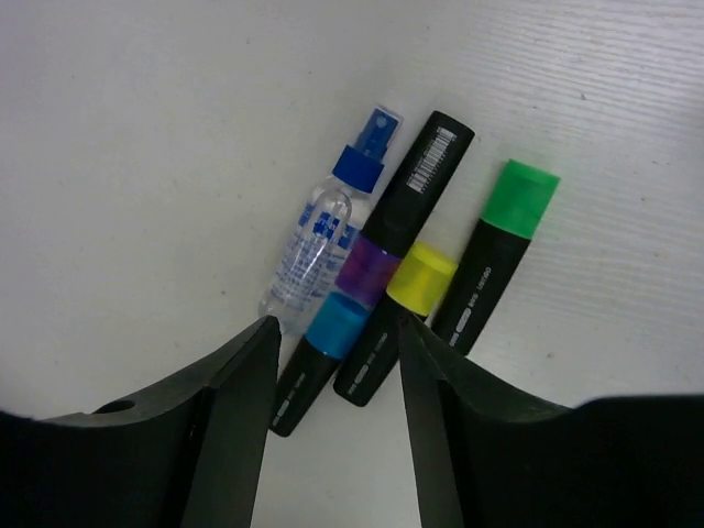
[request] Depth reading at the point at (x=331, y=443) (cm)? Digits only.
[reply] 28.3
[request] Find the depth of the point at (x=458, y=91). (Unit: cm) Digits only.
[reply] 21.4
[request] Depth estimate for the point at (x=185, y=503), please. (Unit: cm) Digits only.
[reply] 6.8
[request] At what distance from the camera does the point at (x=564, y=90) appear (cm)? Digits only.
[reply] 20.2
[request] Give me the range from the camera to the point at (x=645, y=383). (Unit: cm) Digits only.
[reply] 22.5
